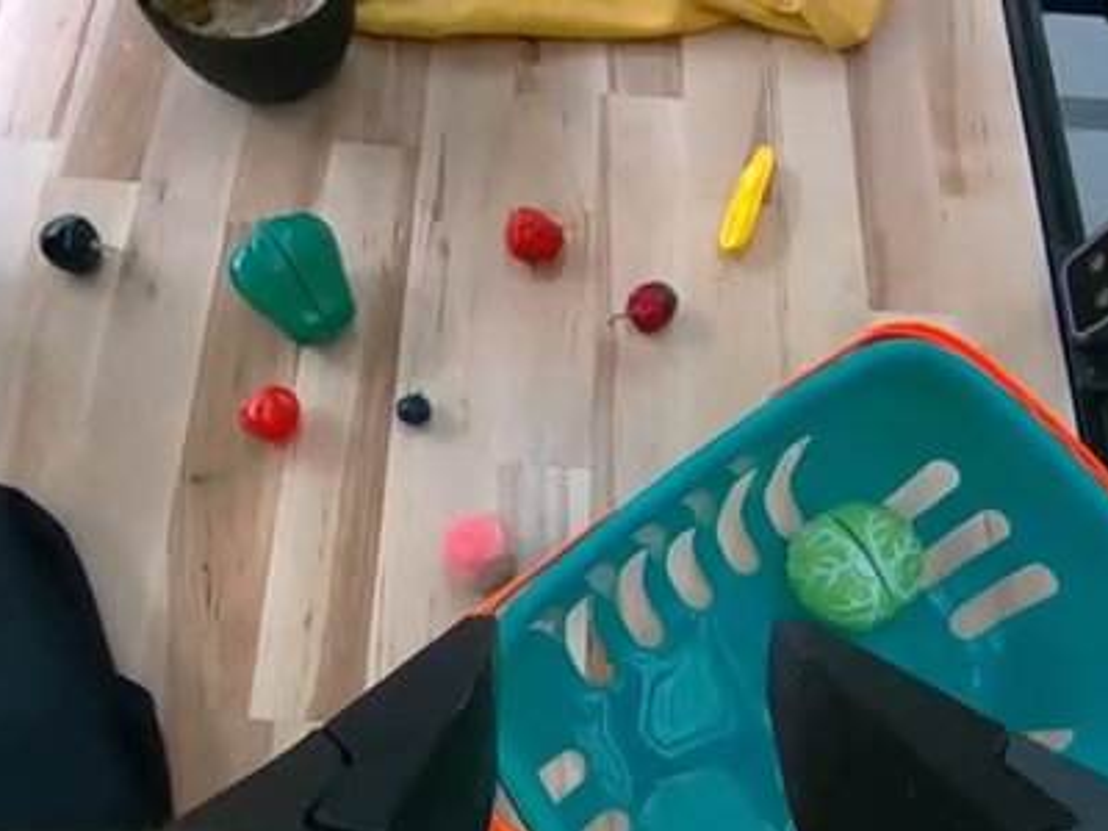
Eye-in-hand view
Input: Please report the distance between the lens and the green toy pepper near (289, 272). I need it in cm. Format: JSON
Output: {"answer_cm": 37.3}
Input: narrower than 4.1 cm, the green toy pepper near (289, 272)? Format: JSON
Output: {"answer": false}
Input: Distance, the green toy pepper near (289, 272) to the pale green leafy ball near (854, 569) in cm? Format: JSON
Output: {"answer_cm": 26.1}
